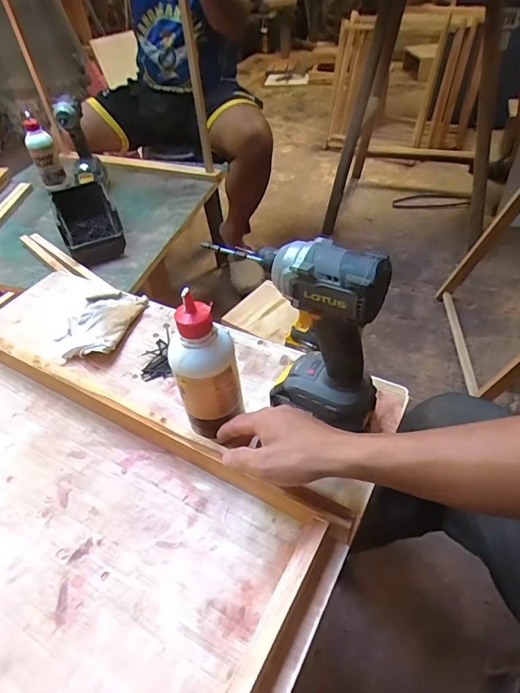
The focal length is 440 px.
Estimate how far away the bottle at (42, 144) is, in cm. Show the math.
Edges: (25, 110), (60, 186)
Actual span ≈ 23.9 cm
Apparent span = √((60 − 25)² + (186 − 110)²) = 84 px
Depth = focal length × actual span / apparent span = 440 × 23.9 / 84 = 125.2 cm
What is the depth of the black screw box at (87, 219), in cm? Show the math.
Edges: (76, 183), (101, 264)
Actual span ≈ 19.9 cm
Apparent span = √((101 − 76)² + (264 − 183)²) = 85 px
Depth = focal length × actual span / apparent span = 440 × 19.9 / 85 = 103.0 cm
